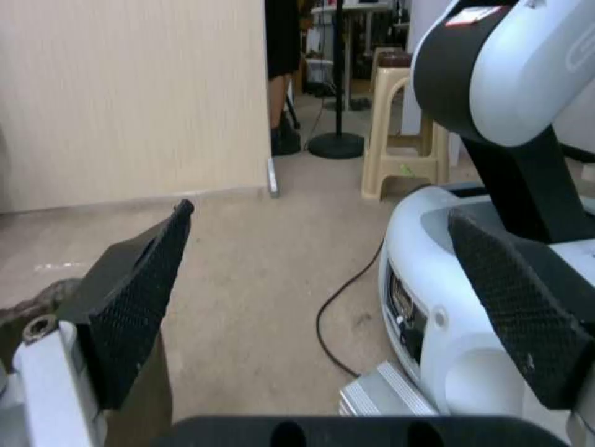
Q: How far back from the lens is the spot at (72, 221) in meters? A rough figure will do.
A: 1.2 m.
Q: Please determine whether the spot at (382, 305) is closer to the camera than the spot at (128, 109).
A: Yes.
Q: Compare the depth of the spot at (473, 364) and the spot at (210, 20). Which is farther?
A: The spot at (210, 20).
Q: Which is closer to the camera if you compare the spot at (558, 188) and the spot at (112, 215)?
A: The spot at (558, 188).
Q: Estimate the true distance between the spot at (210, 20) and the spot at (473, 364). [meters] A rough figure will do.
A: 1.3 m.
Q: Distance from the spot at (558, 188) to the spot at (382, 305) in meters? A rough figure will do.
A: 0.4 m.
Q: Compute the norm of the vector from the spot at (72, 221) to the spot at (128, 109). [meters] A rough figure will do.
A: 0.4 m.
